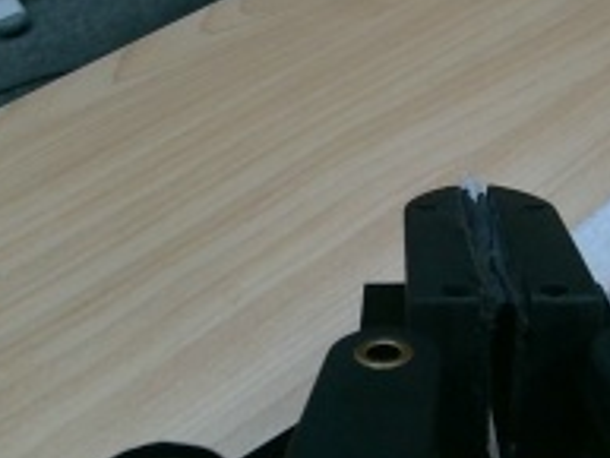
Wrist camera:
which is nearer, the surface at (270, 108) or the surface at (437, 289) surface at (437, 289)
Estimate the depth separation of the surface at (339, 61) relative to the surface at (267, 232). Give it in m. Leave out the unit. 0.047
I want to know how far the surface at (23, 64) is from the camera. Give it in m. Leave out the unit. 1.391
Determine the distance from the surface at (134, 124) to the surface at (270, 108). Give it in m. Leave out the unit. 0.051
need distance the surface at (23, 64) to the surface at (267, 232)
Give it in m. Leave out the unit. 1.294
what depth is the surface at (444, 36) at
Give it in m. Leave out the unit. 0.280
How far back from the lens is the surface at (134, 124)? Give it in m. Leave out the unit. 0.276
